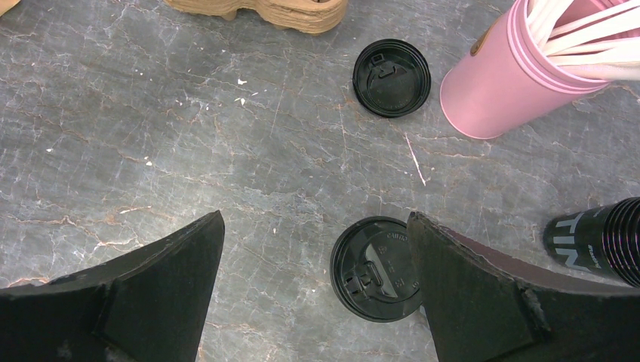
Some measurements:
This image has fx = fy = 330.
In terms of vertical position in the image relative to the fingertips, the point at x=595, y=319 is further down.
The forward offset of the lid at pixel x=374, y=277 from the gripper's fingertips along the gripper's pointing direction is 2.9 centimeters.
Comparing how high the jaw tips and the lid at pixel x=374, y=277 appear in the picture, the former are higher.
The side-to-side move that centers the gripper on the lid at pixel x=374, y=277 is 4.9 centimeters to the right.
